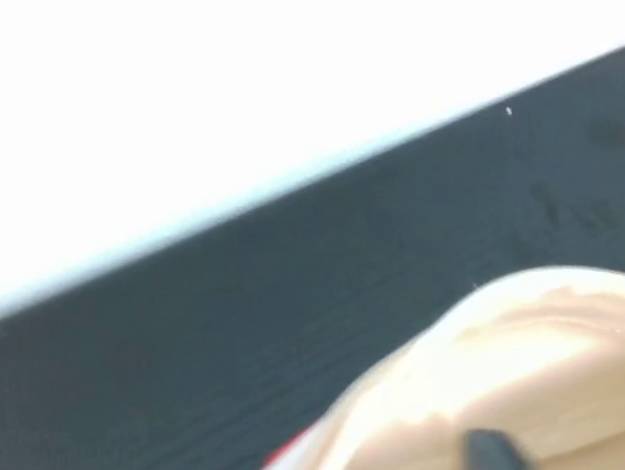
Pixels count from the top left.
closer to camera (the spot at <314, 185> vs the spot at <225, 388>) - The spot at <225, 388>
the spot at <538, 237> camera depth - 364 mm
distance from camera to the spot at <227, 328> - 343 mm
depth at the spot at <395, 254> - 362 mm
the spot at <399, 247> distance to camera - 364 mm
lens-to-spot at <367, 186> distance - 385 mm
